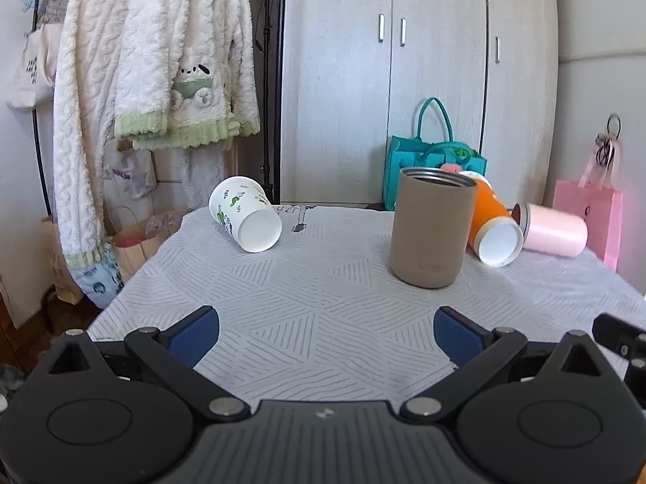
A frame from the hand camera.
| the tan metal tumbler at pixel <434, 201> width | 7.2 centimeters |
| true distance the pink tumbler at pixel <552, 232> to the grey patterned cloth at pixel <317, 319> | 33.6 centimeters |
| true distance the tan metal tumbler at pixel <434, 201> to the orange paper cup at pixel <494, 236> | 12.1 centimeters |
